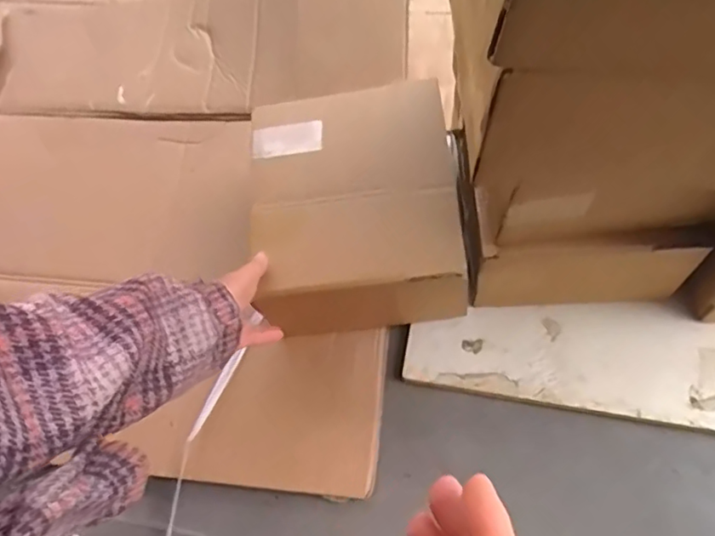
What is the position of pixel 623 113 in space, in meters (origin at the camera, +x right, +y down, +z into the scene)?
(0.190, -0.110, 0.412)

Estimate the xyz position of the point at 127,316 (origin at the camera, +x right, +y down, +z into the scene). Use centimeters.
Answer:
(-16.6, 3.5, 41.4)

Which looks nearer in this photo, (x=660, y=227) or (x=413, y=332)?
(x=660, y=227)

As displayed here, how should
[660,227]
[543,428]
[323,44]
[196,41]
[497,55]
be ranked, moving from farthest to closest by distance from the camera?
[196,41]
[323,44]
[543,428]
[660,227]
[497,55]

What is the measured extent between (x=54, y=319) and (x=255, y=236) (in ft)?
0.95

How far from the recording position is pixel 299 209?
0.64m

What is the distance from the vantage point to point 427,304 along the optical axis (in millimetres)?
649

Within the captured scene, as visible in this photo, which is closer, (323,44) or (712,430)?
(712,430)

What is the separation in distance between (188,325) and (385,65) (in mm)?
542

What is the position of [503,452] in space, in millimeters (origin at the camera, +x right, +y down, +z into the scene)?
(162, 205, 640)

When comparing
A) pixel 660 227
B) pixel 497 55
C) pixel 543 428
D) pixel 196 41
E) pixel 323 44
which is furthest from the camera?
pixel 196 41

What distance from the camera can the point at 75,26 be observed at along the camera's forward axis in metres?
1.03

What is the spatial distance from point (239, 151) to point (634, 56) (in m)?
0.63

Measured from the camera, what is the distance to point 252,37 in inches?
34.53

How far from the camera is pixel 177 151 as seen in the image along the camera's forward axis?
89.6cm

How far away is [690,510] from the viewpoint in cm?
60.8

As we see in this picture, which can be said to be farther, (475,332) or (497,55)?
(475,332)

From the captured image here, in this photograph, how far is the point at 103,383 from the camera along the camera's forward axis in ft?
1.23

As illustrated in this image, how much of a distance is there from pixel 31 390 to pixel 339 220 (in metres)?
0.38

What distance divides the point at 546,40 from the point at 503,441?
445 millimetres

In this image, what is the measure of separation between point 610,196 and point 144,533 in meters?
0.60

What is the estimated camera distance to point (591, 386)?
2.167ft

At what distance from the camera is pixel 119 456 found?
38.2cm
